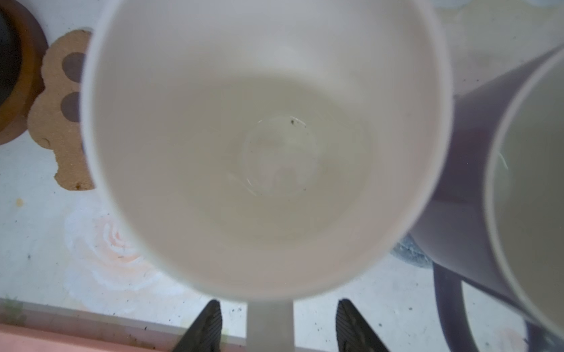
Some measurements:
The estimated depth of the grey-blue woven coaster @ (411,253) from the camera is 5.9 inches.
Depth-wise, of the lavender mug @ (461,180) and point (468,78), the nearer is the lavender mug @ (461,180).
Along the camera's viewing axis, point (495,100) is 2.8 inches out.
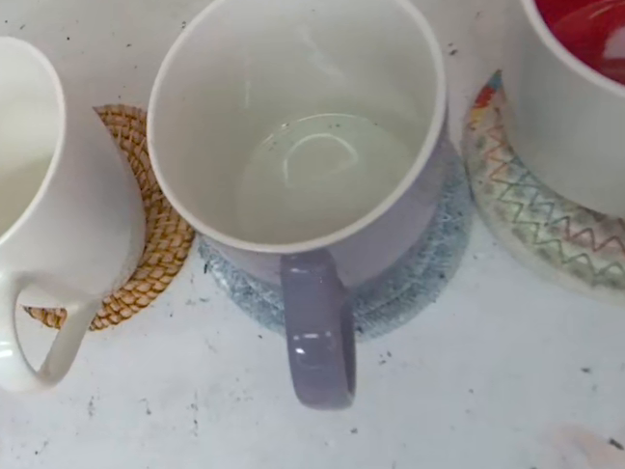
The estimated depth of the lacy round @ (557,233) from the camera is 10.4 inches.
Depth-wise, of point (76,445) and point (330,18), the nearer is point (330,18).
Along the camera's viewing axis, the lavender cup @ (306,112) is 11.0 inches out.
